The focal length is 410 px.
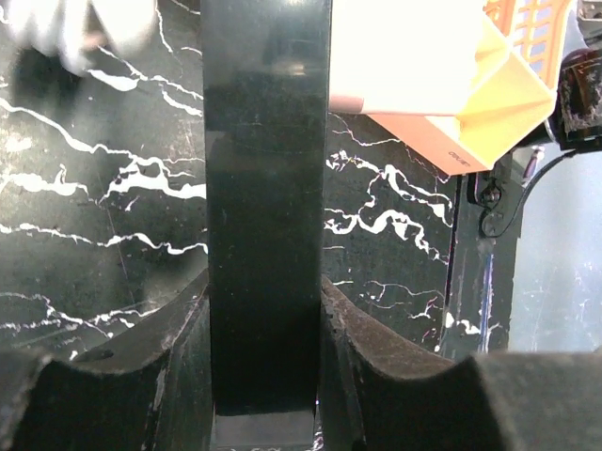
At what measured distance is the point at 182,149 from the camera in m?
0.252

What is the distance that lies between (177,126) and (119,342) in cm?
19.7

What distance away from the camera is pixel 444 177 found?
421mm

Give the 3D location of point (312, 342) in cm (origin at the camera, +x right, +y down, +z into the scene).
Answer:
(0.3, 3.3, 11.4)

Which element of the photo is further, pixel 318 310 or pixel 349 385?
pixel 318 310

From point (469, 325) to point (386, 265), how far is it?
146 mm

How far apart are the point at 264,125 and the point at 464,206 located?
38.7 cm

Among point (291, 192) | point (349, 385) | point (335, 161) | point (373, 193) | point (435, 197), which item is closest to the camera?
point (349, 385)

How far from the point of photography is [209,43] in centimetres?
9.4

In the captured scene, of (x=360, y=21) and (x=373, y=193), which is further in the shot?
(x=373, y=193)

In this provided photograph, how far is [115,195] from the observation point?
0.226m

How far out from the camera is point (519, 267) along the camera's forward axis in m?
0.510

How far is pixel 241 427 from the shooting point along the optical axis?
4.62 inches

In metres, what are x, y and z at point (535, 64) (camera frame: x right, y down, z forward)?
(0.221, -0.153, 0.398)

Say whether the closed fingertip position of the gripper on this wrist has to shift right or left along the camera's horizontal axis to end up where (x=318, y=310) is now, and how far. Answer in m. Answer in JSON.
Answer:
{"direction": "right", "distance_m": 0.018}

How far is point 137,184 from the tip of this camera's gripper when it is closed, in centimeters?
12.7

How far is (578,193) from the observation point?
2.062 feet

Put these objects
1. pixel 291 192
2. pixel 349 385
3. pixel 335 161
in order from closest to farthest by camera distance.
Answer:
pixel 349 385 → pixel 291 192 → pixel 335 161

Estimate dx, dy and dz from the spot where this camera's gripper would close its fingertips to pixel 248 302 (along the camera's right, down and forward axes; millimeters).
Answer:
(-1, 2, -38)

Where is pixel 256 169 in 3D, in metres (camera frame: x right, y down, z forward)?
(-0.011, -0.014, 0.102)

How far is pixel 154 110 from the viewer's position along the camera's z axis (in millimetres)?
242

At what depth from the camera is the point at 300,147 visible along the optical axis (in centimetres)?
10.2

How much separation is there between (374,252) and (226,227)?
0.265 metres

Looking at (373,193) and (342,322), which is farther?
(373,193)

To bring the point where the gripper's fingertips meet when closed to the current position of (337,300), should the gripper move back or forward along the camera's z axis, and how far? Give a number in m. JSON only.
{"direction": "back", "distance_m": 0.033}

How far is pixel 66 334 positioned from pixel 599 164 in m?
0.789

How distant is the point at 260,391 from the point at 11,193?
0.169 metres
